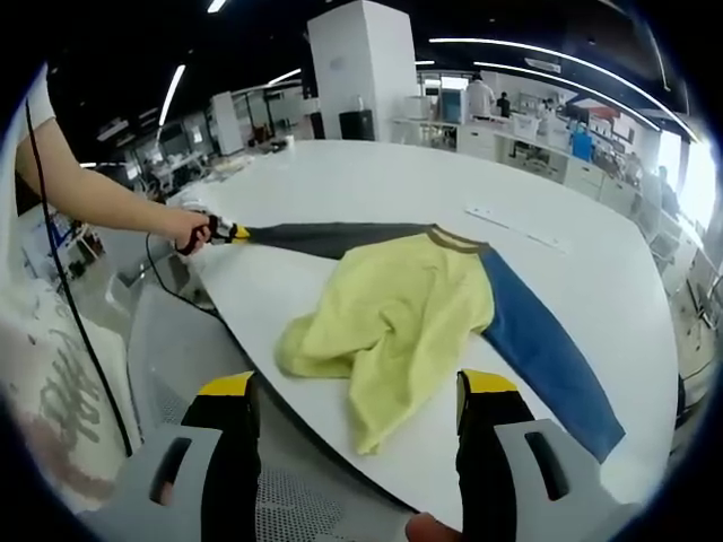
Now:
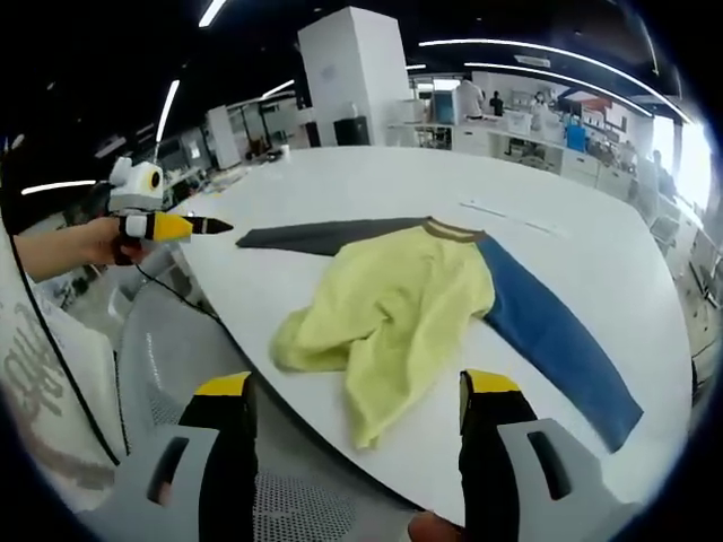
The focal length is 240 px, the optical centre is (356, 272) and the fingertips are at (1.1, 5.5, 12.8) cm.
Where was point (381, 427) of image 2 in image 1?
[383, 435]
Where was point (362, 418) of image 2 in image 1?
[364, 426]
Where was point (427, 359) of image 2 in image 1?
[428, 372]
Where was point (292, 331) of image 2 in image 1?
[297, 338]
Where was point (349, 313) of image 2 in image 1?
[353, 321]
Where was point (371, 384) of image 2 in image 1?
[374, 394]
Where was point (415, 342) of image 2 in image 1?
[417, 355]
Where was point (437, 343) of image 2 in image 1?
[438, 357]
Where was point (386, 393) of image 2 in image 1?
[388, 404]
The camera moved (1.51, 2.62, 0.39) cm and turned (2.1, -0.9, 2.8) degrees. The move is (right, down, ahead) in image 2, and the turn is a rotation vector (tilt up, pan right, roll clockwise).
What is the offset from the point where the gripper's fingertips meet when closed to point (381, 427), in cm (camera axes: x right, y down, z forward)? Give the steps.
Same point in image 1: (383, 435)
Lens distortion: too large to triangulate
Depth ≈ 19.1 cm
Right of the camera ≈ 2.4 cm
Down from the camera ≈ 14.6 cm
From the fingertips = (right, down, depth) - fingertips = (2.4, 14.6, 19.1) - (1.1, 5.5, 12.8) = (1.3, 9.1, 6.3) cm
Between the fingers? no
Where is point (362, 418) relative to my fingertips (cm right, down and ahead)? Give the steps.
Same point in image 1: (364, 426)
Lens distortion: too large to triangulate
Depth ≈ 20.4 cm
Right of the camera ≈ 0.5 cm
Down from the camera ≈ 14.3 cm
From the fingertips = (right, down, depth) - fingertips = (0.5, 14.3, 20.4) - (1.1, 5.5, 12.8) = (-0.6, 8.8, 7.6) cm
Between the fingers? no
